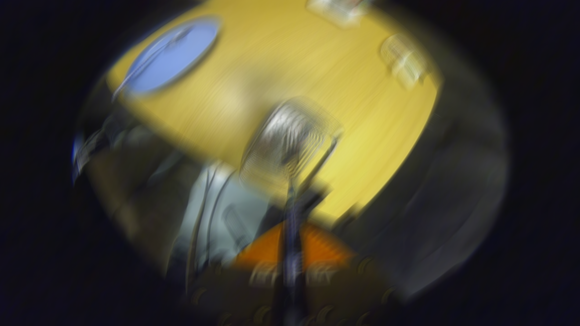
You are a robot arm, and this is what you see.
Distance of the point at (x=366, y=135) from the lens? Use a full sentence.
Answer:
Along the camera's viewing axis, the point at (x=366, y=135) is 0.283 m out.
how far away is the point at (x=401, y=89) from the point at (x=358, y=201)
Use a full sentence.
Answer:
The distance from the point at (x=358, y=201) to the point at (x=401, y=89) is 0.370 m.
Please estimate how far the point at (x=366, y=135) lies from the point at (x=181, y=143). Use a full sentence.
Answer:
Measured in 3D, the distance from the point at (x=366, y=135) to the point at (x=181, y=143) is 0.359 m.
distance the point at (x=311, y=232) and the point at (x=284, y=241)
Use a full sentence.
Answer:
The point at (x=311, y=232) and the point at (x=284, y=241) sit about 0.027 m from each other.
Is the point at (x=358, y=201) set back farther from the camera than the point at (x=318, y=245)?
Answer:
Yes
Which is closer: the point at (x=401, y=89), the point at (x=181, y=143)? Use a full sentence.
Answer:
Looking at the point at (x=401, y=89) and the point at (x=181, y=143), the camera sits closer to the point at (x=181, y=143).
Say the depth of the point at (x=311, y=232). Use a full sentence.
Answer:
The camera sees the point at (x=311, y=232) at a depth of 0.121 m.
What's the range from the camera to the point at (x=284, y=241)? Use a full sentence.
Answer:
Seen from the camera, the point at (x=284, y=241) lies at a depth of 0.108 m.
